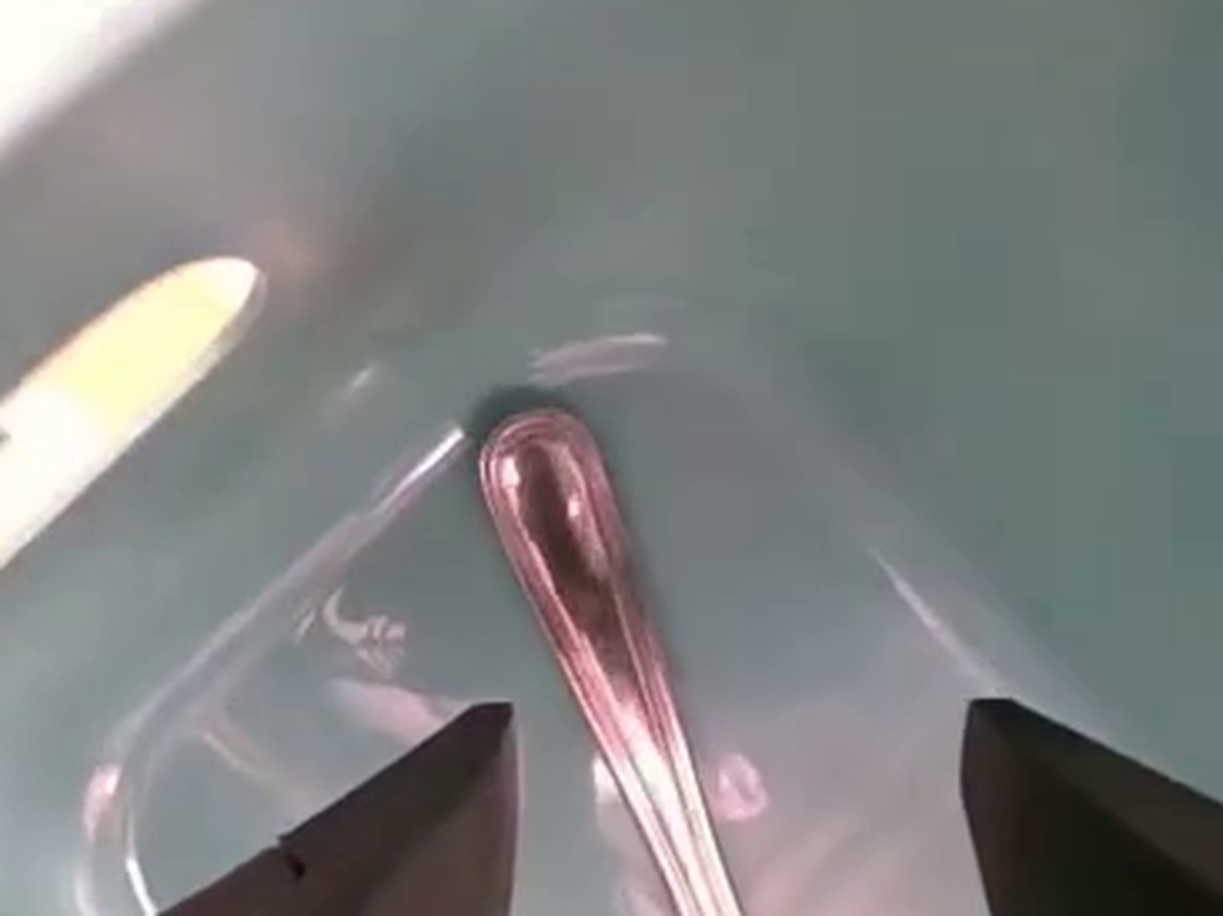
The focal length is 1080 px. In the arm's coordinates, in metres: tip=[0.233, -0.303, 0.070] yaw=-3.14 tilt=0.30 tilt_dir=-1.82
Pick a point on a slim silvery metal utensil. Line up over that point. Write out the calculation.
Slim silvery metal utensil: at (542, 466)
Where the gripper would land: (684, 639)
Error right in the image: about -0.024 m
Error up in the image: about 0.029 m
Image right, in the arm's axes = (cos(yaw), sin(yaw)) = (cos(-3.14), sin(-3.14)) = (-1.000, -0.002)
Image up, in the arm's axes = (-sin(yaw), cos(yaw)) = (0.002, -1.000)
Move = error right * image right + error up * image up = -0.024 * (-1.000, -0.002) + 0.029 * (0.002, -1.000) = (0.024, -0.029) m
Goal = tip + move = (0.233, -0.303) + (0.024, -0.029) = (0.257, -0.332) m
Length of the move = sqrt(0.024^2 + (-0.029)^2) = 0.038 m
Lined up before the move (within 0.02 m)? 0.038 >= 0.02, so no
